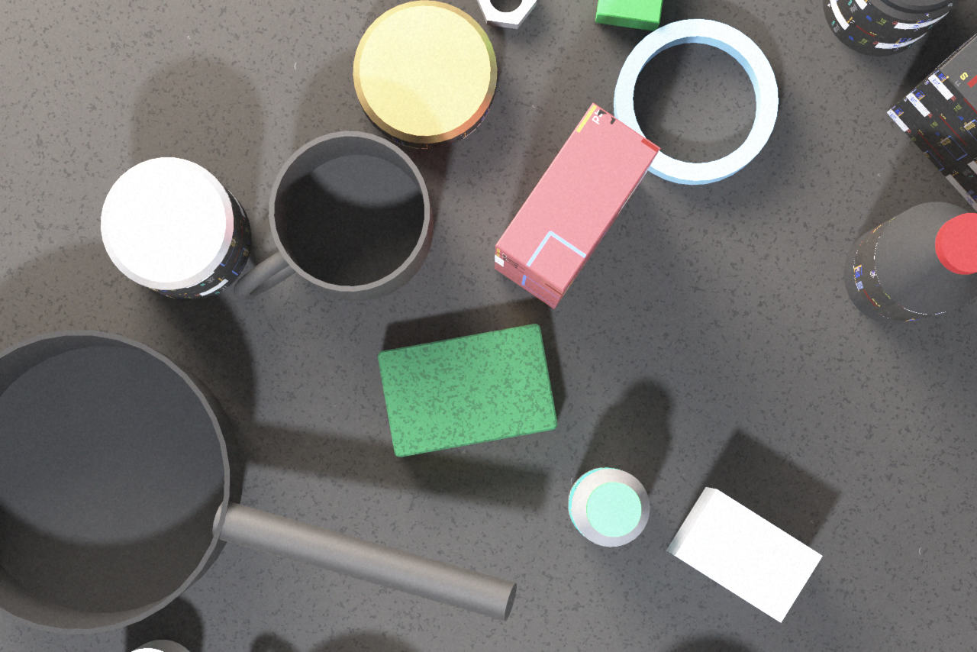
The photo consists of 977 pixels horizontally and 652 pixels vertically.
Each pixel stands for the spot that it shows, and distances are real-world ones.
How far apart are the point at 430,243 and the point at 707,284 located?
16.8 cm

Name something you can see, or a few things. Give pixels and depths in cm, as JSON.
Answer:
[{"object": "bottle", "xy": [608, 506], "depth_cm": 132.4}, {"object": "block", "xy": [744, 553], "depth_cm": 136.4}]

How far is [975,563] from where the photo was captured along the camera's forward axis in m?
1.43

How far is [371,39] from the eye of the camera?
1.41m

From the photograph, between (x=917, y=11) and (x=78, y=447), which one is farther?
(x=78, y=447)

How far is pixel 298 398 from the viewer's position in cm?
143.6

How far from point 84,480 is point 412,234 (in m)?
0.24

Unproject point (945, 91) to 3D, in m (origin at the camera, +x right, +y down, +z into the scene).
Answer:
(0.247, -0.127, 1.298)

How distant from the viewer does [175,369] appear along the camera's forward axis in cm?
134.2

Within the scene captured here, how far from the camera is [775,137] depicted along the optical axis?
1.44 m

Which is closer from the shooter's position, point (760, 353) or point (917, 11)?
point (917, 11)

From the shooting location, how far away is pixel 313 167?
1428 millimetres

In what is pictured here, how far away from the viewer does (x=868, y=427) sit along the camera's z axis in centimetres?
143.5

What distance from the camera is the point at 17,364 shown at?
4.571 feet

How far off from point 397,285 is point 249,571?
0.636 ft

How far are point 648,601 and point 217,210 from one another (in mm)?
349

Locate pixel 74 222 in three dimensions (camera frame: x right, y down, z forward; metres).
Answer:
(-0.249, -0.062, 1.441)
